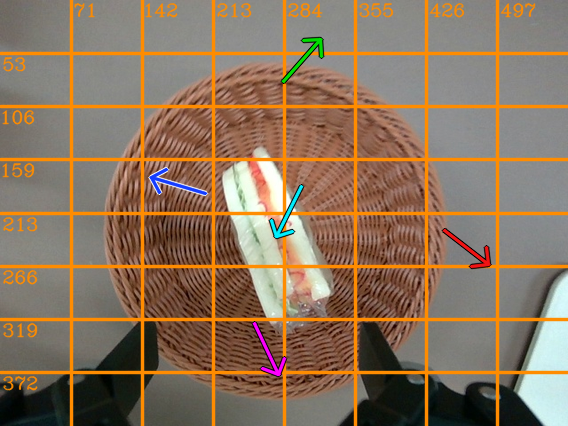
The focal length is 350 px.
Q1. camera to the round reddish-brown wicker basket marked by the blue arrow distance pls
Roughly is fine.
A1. 12 inches

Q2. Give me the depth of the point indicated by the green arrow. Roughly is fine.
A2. 13 inches

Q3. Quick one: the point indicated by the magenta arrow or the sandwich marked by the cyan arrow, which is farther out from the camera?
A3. the point indicated by the magenta arrow

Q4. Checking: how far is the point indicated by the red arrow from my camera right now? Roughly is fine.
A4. 14 inches

